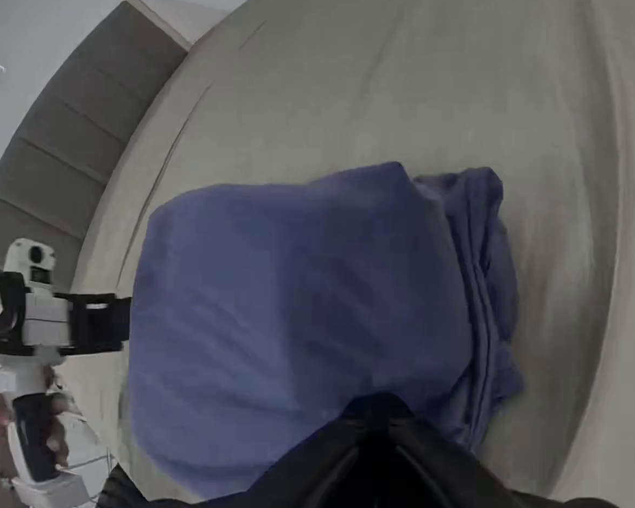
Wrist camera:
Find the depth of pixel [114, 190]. The camera is 61.9 cm from pixel [114, 190].
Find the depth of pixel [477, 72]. The camera is 14.5 cm from pixel [477, 72].
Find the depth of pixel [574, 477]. The camera is 6.0 cm from pixel [574, 477].
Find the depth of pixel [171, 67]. The camera is 93.6 cm from pixel [171, 67].
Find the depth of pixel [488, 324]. The camera is 9.4 cm from pixel [488, 324].
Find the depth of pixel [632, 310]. The camera is 6.7 cm from pixel [632, 310].
